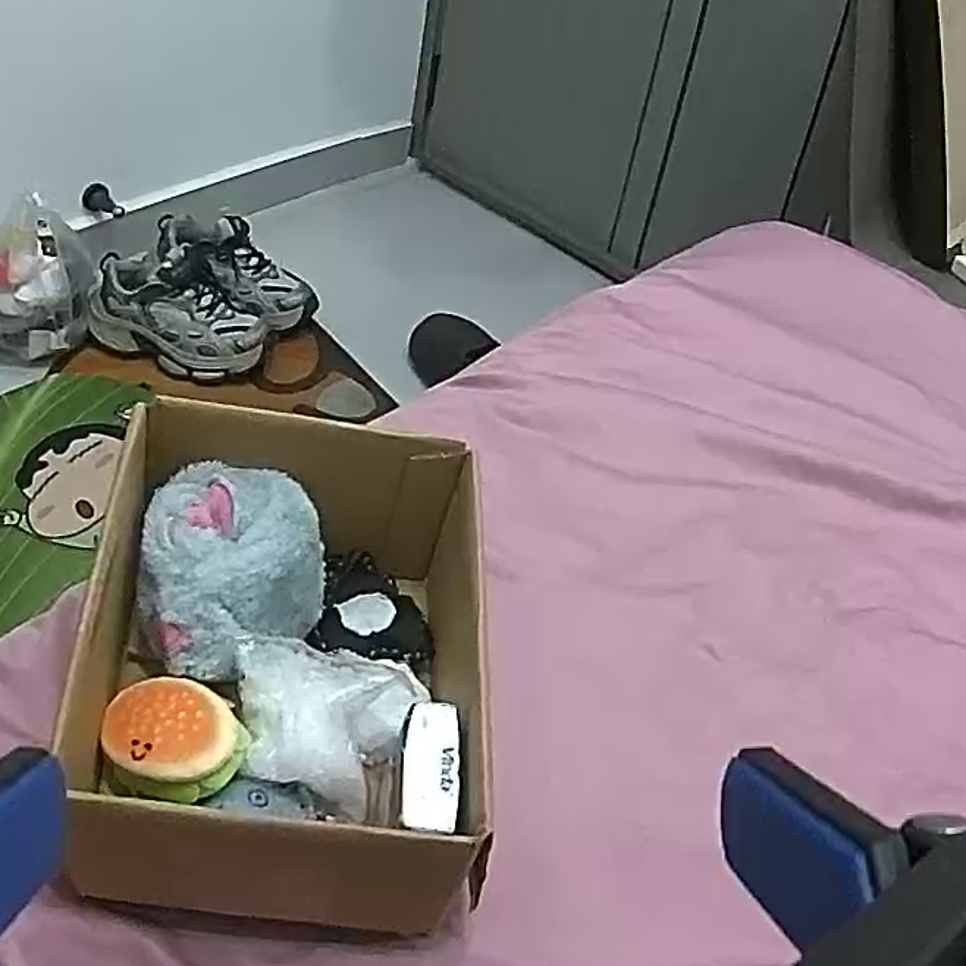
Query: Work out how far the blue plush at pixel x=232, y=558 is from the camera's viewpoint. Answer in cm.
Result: 44.5 centimetres
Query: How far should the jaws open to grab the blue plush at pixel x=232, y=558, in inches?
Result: 3.0 inches
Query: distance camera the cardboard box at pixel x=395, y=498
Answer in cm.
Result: 49.8 centimetres
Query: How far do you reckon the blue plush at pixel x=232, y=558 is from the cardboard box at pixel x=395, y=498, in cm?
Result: 8.9 centimetres
